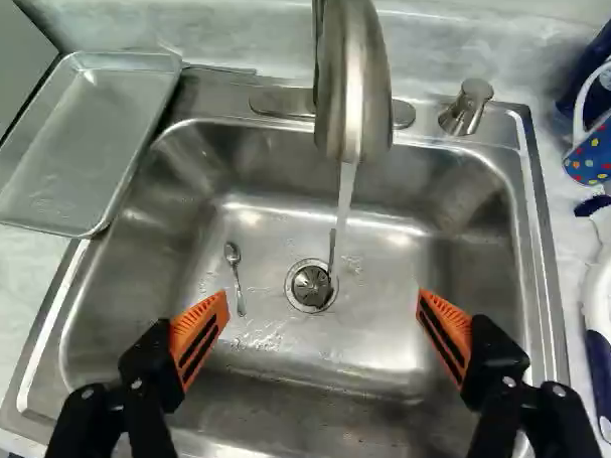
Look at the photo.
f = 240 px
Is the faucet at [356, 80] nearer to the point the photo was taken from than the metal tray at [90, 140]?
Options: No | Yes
Yes
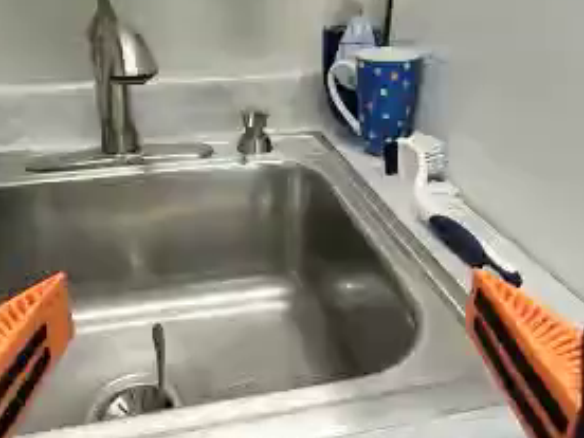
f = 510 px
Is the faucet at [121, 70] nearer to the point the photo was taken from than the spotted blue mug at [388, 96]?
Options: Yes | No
Yes
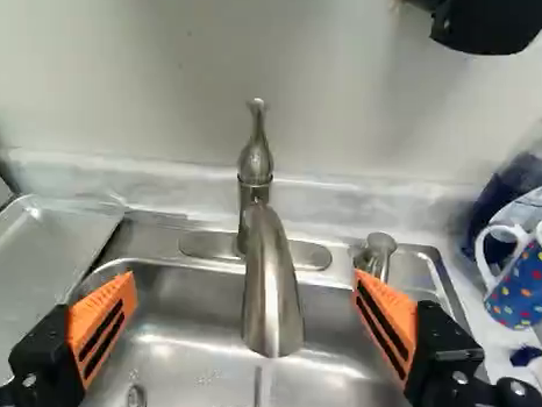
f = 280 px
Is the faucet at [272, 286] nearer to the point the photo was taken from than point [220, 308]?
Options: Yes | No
Yes
